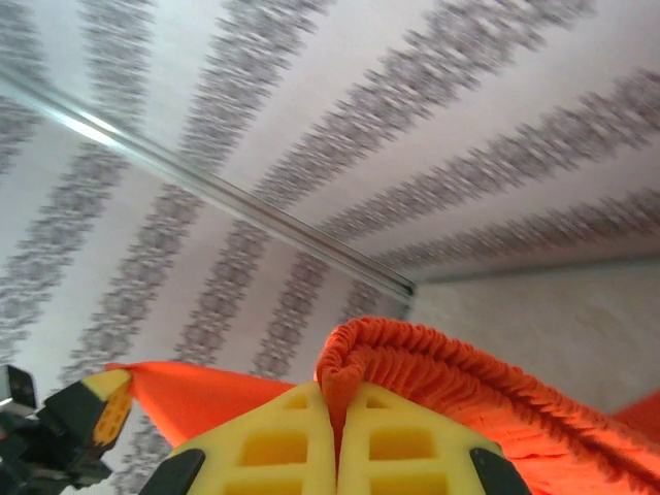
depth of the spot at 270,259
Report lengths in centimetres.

76.6 cm.

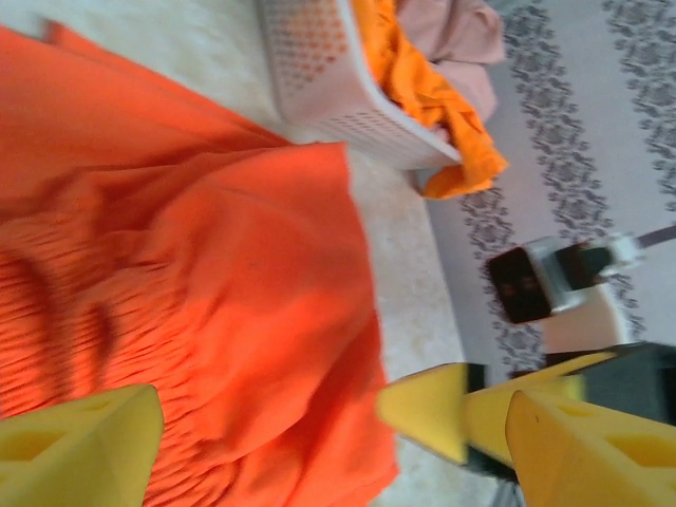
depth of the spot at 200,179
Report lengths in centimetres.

21.8 cm.

